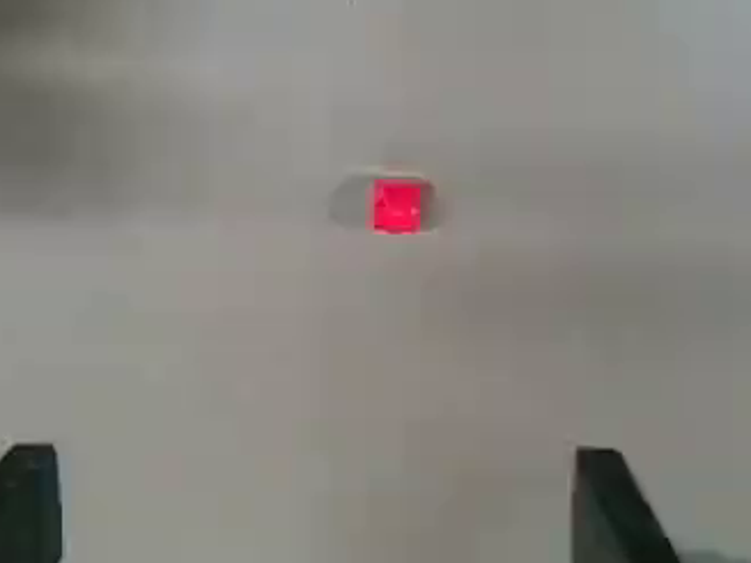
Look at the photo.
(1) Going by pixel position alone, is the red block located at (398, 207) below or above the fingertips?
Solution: above
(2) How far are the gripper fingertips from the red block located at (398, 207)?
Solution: 17.1 inches
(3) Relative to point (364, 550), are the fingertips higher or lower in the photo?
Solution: higher
